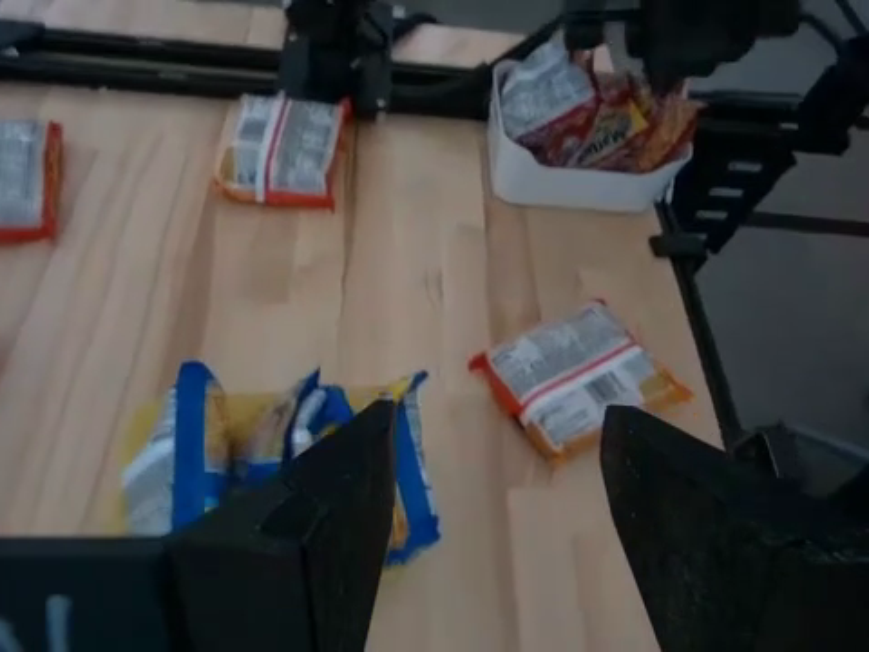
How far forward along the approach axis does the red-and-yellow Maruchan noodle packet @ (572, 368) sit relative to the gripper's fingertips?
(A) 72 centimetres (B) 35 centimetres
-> (B) 35 centimetres
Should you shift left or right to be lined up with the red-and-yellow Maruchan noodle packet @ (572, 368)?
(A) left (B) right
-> (B) right
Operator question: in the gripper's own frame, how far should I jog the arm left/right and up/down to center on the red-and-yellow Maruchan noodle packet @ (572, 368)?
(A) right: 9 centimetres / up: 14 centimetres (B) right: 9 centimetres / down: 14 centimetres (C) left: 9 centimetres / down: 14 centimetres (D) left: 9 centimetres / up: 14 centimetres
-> (B) right: 9 centimetres / down: 14 centimetres
